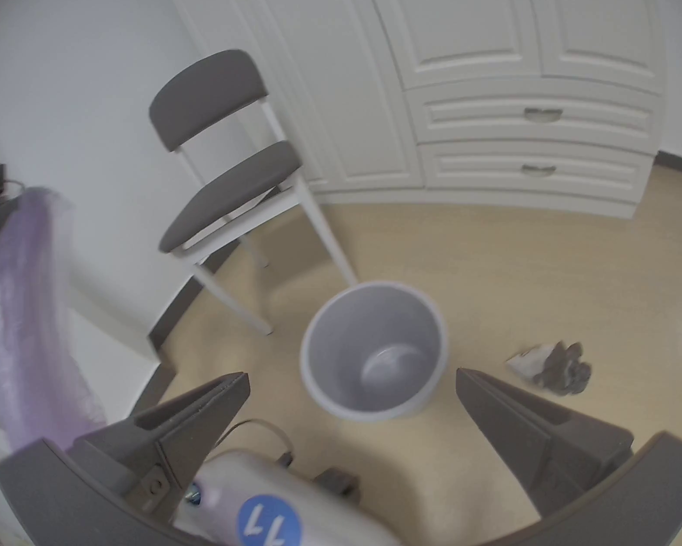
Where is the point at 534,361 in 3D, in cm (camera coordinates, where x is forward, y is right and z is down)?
(33.9, 37.6, 17.7)

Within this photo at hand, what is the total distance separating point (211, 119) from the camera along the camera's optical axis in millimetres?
559

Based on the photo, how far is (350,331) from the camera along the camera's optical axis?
458mm

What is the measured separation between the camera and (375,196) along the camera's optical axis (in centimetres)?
96.1

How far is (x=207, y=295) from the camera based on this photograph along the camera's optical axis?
1.053m

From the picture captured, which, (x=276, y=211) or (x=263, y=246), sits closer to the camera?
(x=276, y=211)

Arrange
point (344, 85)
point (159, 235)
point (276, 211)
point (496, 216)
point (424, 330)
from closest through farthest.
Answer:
point (424, 330) → point (276, 211) → point (344, 85) → point (496, 216) → point (159, 235)

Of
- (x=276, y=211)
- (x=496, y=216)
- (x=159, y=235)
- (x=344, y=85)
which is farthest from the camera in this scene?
(x=159, y=235)

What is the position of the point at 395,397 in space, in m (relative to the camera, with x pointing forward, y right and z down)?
(0.466, 0.121, 0.281)

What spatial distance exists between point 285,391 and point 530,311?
671mm

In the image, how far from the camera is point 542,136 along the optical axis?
430mm

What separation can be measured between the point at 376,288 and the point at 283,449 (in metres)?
0.469

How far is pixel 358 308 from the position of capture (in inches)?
16.97

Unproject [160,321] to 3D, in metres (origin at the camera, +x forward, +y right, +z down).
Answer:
(0.938, -0.899, 0.249)

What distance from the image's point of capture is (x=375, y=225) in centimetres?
89.3

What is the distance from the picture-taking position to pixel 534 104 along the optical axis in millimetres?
380

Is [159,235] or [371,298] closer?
[371,298]

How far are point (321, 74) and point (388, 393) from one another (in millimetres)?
969

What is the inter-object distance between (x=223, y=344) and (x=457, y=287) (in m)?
0.834

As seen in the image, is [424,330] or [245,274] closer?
[424,330]

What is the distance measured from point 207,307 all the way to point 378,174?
0.974 metres

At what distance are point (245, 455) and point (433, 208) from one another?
3.043 ft

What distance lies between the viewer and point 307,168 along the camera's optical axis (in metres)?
1.007
